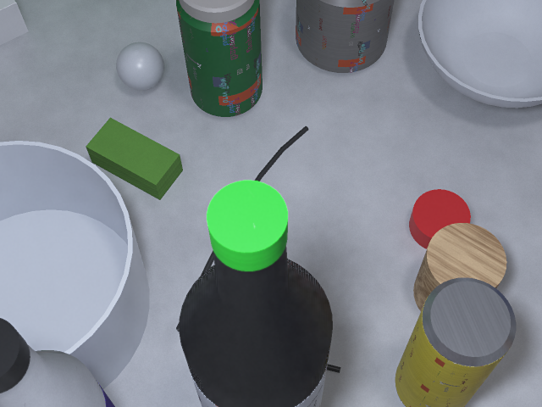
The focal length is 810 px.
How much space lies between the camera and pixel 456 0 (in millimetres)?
712

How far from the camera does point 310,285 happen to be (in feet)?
1.271

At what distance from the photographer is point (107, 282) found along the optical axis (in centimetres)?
61.0

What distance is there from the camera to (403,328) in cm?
59.4

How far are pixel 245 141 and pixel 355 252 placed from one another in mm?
133

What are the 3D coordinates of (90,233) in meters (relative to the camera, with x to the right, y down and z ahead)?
(-0.139, 0.023, 0.629)

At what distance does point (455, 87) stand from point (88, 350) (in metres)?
0.353

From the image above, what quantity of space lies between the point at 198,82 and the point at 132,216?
0.386 feet

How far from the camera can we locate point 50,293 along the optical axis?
0.606 metres

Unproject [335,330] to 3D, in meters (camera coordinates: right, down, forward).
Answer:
(0.047, 0.093, 0.594)

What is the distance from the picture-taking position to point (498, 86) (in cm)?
69.0

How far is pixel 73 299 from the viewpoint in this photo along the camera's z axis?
60.4 centimetres

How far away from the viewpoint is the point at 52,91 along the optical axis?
69.8cm

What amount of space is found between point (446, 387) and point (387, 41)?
34.4 cm

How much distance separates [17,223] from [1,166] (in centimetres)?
6.8

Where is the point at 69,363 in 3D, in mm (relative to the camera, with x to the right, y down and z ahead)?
(-105, 83, 427)

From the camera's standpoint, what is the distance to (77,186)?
0.595 meters
